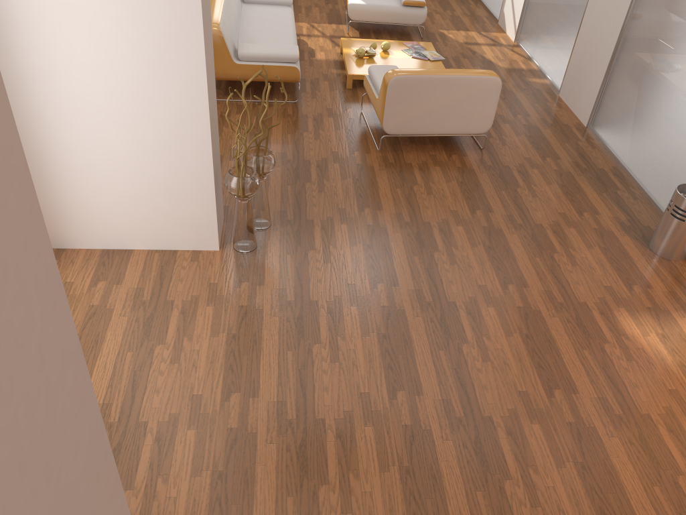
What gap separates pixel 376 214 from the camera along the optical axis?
4.10m

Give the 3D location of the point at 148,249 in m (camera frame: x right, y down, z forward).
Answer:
(-1.19, -0.05, 3.62)

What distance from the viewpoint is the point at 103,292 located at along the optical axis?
3.31 metres

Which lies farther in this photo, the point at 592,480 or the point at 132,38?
the point at 132,38

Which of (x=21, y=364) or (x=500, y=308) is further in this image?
(x=500, y=308)

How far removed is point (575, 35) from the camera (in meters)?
5.71

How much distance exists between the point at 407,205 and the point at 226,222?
4.18 ft

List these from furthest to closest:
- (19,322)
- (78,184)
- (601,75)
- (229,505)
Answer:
(601,75), (78,184), (229,505), (19,322)

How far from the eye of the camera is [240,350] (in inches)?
120

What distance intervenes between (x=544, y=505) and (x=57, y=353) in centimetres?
218

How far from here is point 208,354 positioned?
3014mm

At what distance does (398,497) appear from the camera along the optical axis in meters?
2.48

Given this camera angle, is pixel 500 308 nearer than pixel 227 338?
No

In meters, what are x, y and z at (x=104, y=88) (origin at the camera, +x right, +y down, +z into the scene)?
(-1.20, -0.85, 2.98)

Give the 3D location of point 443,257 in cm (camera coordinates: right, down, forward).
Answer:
(64, 0, 378)

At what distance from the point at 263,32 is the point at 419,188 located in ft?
8.22

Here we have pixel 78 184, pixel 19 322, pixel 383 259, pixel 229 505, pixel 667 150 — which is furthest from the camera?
pixel 667 150

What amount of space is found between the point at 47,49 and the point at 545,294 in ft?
9.81

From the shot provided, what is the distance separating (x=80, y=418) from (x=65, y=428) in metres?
0.08

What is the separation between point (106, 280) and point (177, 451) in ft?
4.09

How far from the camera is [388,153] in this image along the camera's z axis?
480cm

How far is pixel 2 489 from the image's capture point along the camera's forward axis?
0.84 meters

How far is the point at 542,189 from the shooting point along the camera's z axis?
4.53 metres
